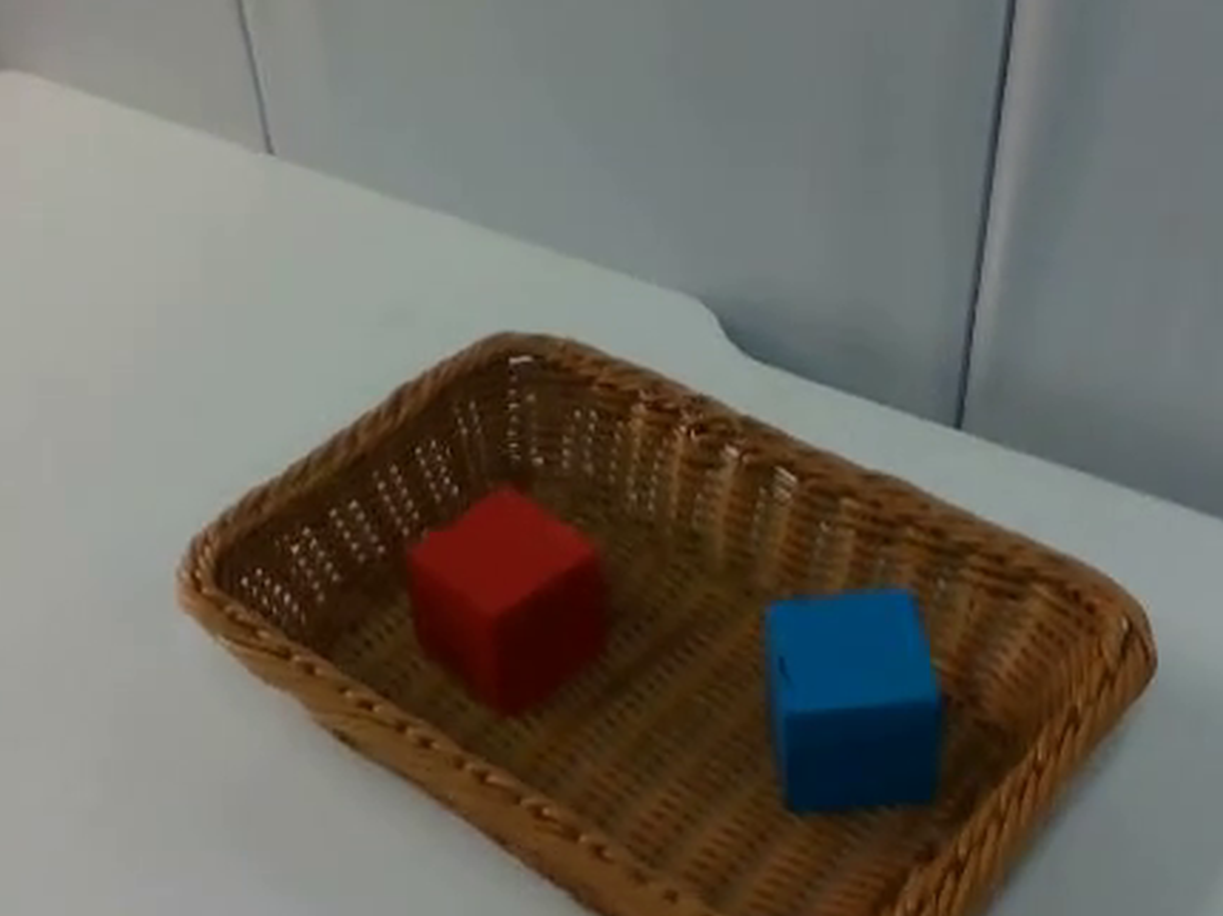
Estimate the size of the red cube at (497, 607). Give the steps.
Real size ≈ 7.2 cm
Edge pixels: (433, 656), (588, 540)
Size in pixels = √((588 − 433)² + (656 − 540)²) = 194 px
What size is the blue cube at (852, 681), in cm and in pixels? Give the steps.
Real size ≈ 7.0 cm
Edge pixels: (845, 596), (864, 806)
Size in pixels = √((864 − 845)² + (806 − 596)²) = 211 px
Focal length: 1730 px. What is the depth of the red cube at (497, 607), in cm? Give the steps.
Depth = focal length × real size ÷ size in pixels = 1730 × 7.2 ÷ 194 = 64.2 cm
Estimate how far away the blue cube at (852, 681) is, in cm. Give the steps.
Depth = focal length × real size ÷ size in pixels = 1730 × 7.0 ÷ 211 = 57.4 cm
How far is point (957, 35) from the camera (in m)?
0.659
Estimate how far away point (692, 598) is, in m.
0.652
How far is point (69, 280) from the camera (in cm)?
84.3
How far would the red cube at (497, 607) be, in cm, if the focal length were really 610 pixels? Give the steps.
Depth = focal length × real size ÷ size in pixels = 610 × 7.2 ÷ 194 = 22.6 cm
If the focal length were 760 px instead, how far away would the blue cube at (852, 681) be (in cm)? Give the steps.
Depth = focal length × real size ÷ size in pixels = 760 × 7.0 ÷ 211 = 25.2 cm
